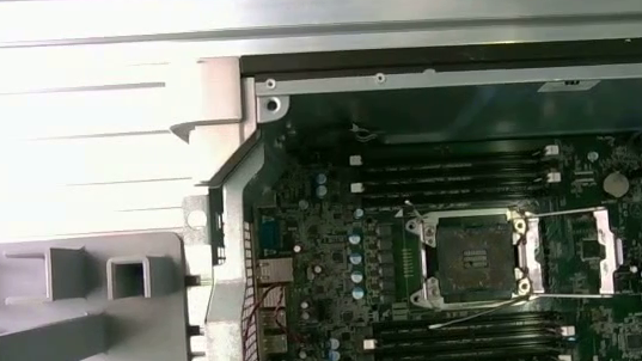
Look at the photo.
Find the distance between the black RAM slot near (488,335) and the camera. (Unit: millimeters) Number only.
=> 359
